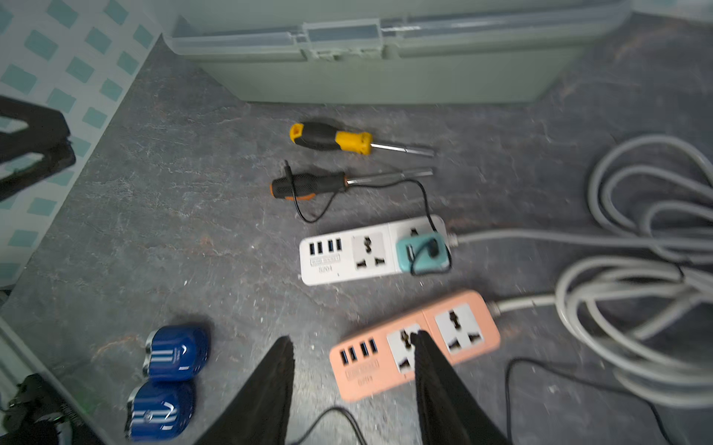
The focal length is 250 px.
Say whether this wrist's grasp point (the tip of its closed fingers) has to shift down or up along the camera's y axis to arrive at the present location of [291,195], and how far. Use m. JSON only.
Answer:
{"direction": "up", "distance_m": 0.073}

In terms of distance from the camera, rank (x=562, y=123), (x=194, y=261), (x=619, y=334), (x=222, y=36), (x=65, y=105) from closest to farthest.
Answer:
(x=619, y=334), (x=222, y=36), (x=562, y=123), (x=194, y=261), (x=65, y=105)

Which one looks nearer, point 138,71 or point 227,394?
point 227,394

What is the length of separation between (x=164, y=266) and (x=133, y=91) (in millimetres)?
319

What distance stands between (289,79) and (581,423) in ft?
1.427

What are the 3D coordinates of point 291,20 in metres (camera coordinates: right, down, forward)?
(-0.057, -0.177, 0.243)

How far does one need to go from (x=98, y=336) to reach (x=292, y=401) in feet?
1.005

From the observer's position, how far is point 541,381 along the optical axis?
0.233 metres

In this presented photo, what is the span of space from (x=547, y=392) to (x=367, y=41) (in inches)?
13.38

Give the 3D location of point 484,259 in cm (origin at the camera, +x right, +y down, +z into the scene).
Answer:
(14.2, 4.4, 26.5)

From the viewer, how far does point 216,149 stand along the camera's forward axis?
0.378m

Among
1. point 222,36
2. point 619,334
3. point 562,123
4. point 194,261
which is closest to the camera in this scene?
point 619,334

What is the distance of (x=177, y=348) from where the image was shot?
0.947 feet

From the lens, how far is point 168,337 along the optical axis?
0.965 feet

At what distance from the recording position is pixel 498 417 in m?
0.235

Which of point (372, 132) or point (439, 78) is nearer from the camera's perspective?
point (439, 78)

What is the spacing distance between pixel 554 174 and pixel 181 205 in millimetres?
484

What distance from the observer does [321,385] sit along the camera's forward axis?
274 millimetres

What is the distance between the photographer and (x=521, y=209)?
26.8 cm

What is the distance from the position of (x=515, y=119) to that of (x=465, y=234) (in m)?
0.142

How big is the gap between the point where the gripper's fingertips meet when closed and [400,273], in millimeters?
193

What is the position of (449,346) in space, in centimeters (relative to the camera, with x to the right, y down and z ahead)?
(9.1, 11.2, 22.9)

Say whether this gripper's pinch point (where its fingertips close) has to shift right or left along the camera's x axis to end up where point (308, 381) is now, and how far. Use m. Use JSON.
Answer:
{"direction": "left", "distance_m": 0.047}

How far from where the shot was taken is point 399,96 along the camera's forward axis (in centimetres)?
30.2

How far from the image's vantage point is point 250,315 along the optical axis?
0.310 m

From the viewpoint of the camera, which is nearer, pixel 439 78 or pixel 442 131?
pixel 439 78

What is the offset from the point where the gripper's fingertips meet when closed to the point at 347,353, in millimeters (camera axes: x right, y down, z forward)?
(-4, 77, 151)
